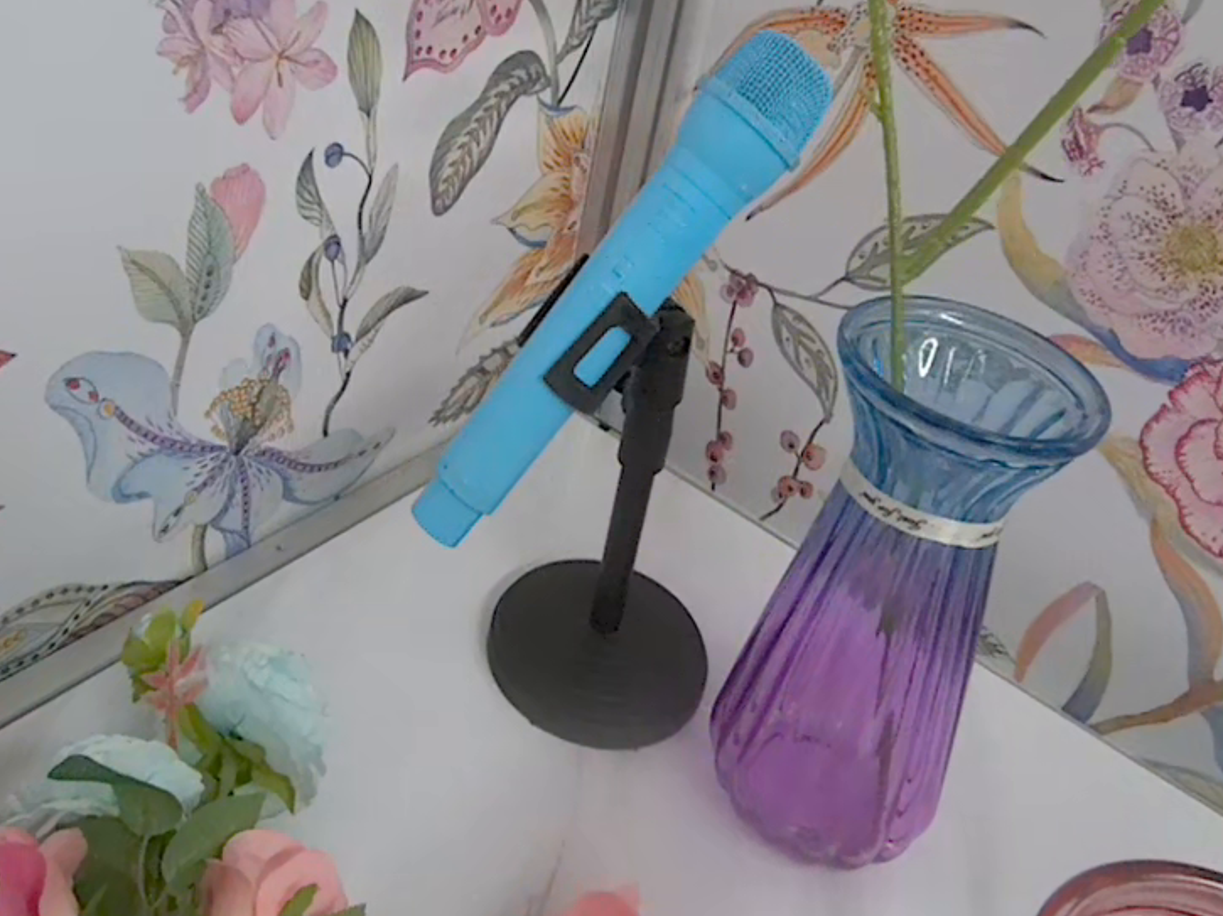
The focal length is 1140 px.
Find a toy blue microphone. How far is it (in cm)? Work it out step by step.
Position in the image: (759, 108)
Opposite edges: (455, 544), (802, 49)
Size in pixels = √((802 − 455)² + (544 − 49)²) = 605 px
Actual size ≈ 22.7 cm
Distance from the camera = focal length × actual size / size in pixels = 1140 × 22.7 / 605 = 42.8 cm
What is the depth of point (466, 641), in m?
0.573
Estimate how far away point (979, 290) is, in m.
0.636
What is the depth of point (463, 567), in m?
0.619
